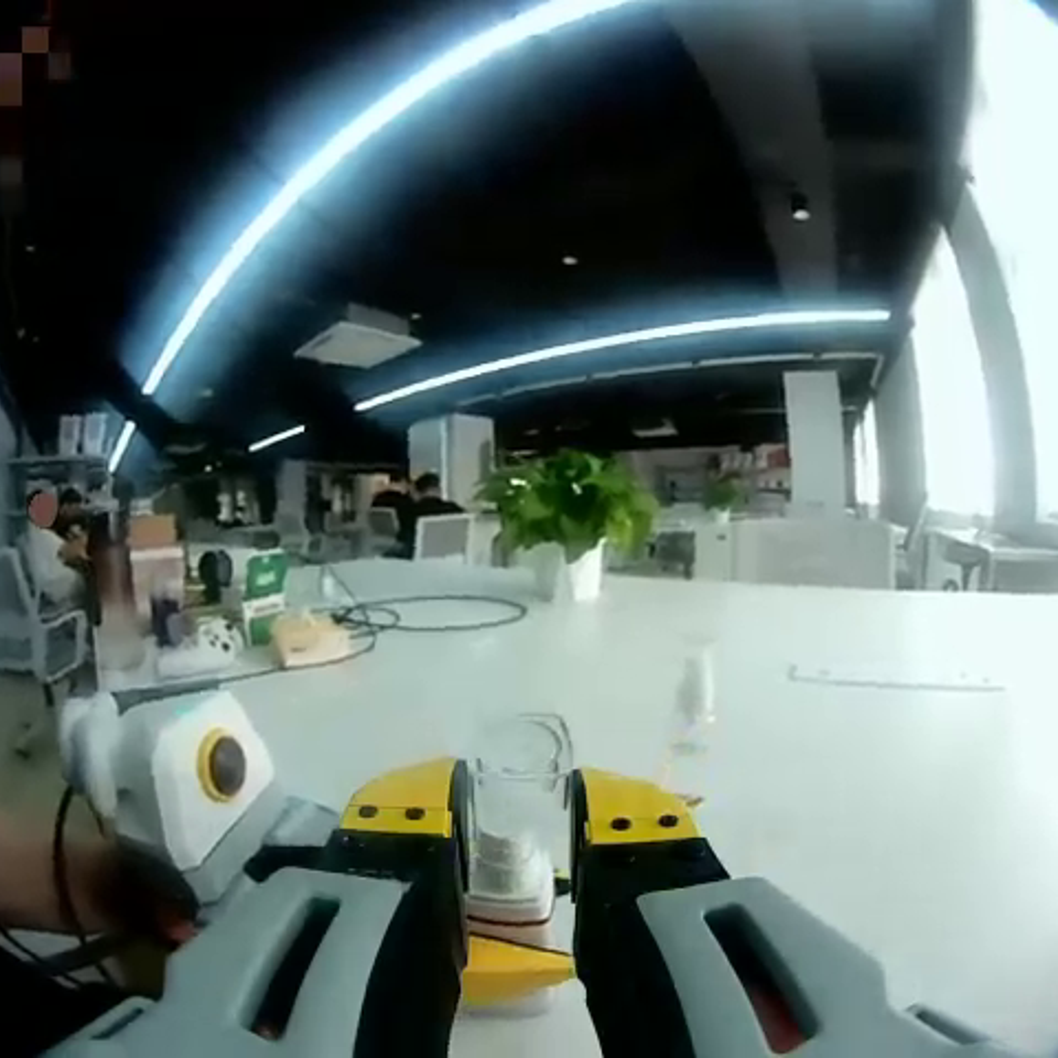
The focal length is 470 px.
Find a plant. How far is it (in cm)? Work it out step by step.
Position in the image: (571, 501)
Edge pixels: (501, 518), (646, 490)
Apparent size = √((646 - 501)² + (518 - 490)²) = 148 px
True size ≈ 29.6 cm
Depth = focal length · true size / apparent size = 470 · 29.6 / 148 = 94.0 cm
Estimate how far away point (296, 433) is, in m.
4.92
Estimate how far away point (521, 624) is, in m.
0.81
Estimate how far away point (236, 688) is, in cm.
47.2
